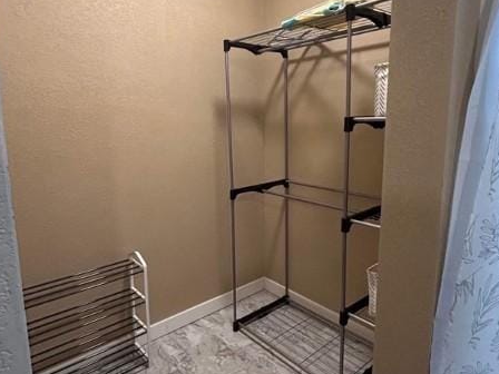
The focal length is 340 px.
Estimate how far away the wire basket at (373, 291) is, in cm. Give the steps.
Edges: (373, 264), (372, 318)
True size ≈ 21.8 cm
Apparent size = √((373 - 372)² + (318 - 264)²) = 54 px
Depth = focal length · true size / apparent size = 340 · 21.8 / 54 = 137.3 cm
